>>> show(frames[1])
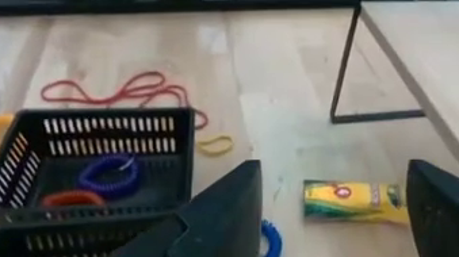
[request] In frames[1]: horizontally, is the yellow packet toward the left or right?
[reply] Right
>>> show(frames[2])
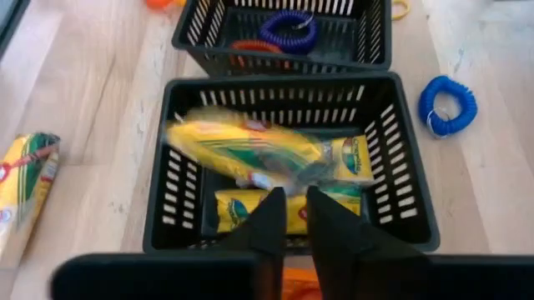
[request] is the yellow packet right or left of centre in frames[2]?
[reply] Right
